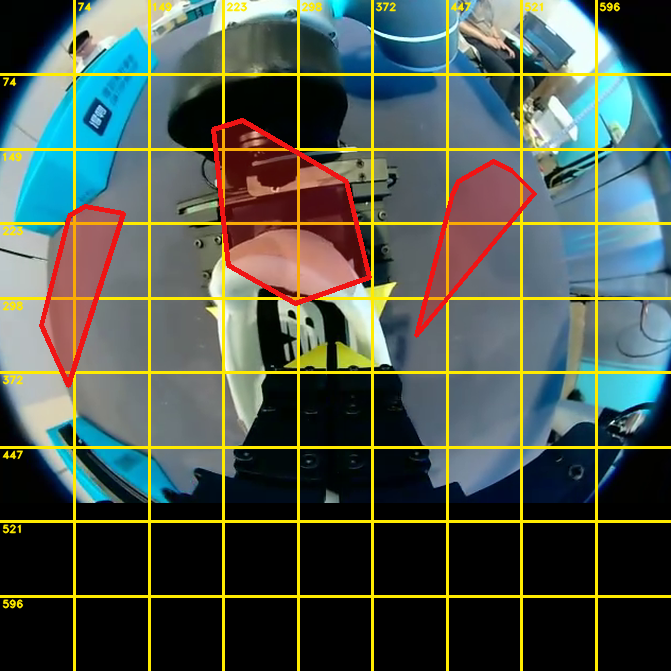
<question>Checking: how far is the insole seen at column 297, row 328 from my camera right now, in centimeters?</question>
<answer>13.8 cm</answer>
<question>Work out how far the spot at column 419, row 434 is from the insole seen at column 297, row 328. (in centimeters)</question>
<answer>17.6 cm</answer>
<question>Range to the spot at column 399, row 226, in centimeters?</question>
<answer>19.1 cm</answer>
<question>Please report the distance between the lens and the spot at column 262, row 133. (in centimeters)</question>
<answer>6.8 cm</answer>
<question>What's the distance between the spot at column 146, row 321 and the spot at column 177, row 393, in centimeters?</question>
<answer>8.2 cm</answer>
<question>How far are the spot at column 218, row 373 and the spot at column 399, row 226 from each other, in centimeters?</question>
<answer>21.4 cm</answer>
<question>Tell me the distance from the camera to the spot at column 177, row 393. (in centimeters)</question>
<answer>15.6 cm</answer>
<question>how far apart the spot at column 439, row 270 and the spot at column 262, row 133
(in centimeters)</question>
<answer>17.7 cm</answer>
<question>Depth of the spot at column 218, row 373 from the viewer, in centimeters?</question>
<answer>16.4 cm</answer>
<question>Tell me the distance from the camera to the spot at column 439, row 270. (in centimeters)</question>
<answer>18.6 cm</answer>
